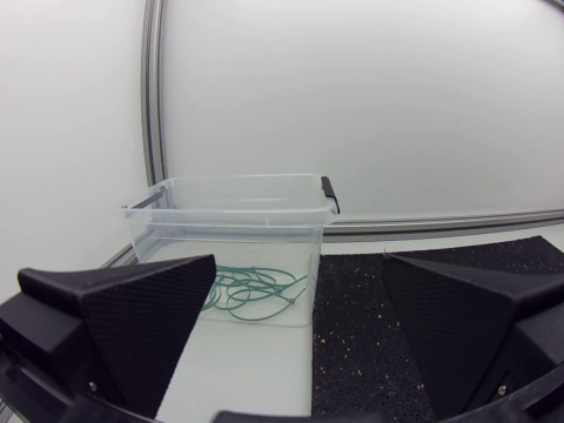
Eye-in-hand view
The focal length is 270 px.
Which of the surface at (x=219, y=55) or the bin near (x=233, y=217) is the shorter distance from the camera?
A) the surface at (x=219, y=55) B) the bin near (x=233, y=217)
B)
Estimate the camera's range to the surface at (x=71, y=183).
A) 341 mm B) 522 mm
A)
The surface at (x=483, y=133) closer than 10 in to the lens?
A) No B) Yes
A)
